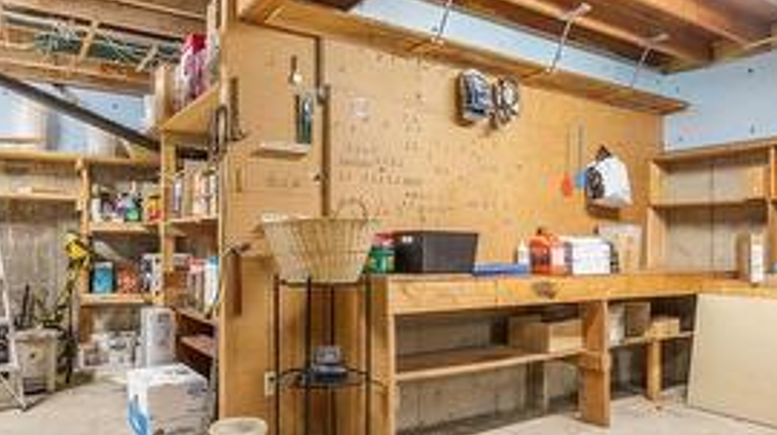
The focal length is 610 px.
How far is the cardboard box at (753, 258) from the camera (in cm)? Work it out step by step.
Edges: (751, 232), (752, 284)
Actual size ~ 34.3 cm
Apparent size = sqrt((752 - 751)**2 + (284 - 232)**2) = 52 px
Distance = focal length * actual size / apparent size = 610 * 34.3 / 52 = 402.4 cm
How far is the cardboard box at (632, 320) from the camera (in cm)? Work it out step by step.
Edges: (619, 303), (619, 345)
Actual size ~ 27.8 cm
Apparent size = 345 - 303 = 42 px
Distance = focal length * actual size / apparent size = 610 * 27.8 / 42 = 403.8 cm
